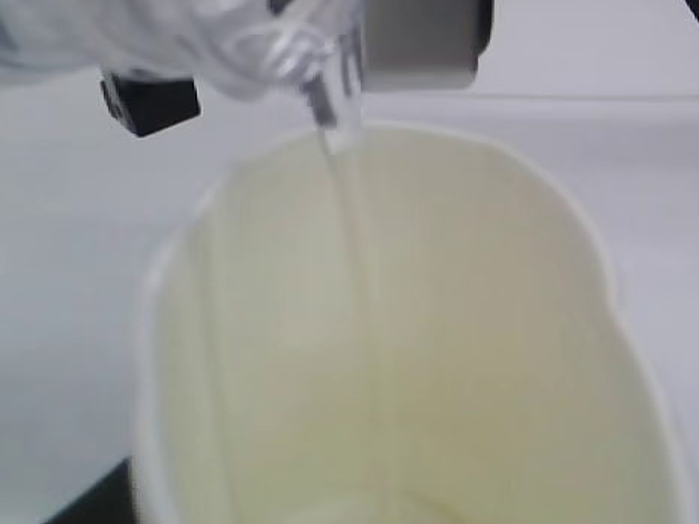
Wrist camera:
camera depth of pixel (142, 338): 0.280 metres
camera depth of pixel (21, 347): 0.279 metres
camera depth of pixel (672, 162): 0.356 metres
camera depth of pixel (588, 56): 0.448 metres
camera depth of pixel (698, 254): 0.303 metres
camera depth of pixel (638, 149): 0.366 metres
